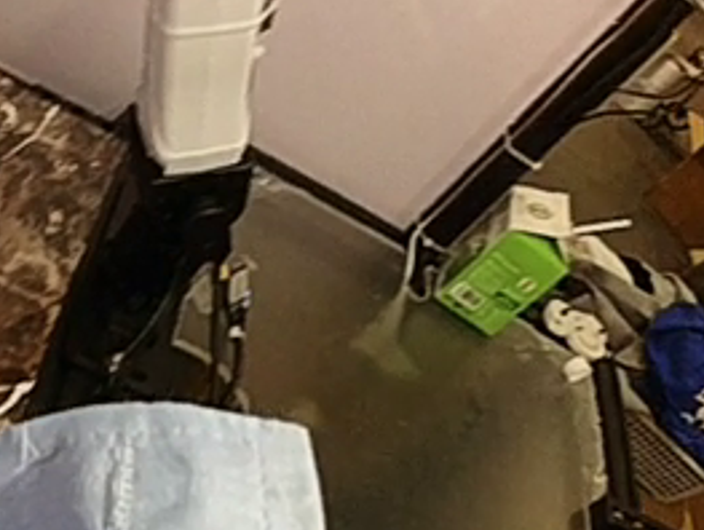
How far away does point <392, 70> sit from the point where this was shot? 0.780m
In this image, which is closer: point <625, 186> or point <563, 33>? Point <563, 33>
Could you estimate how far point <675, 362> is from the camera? 1.164m
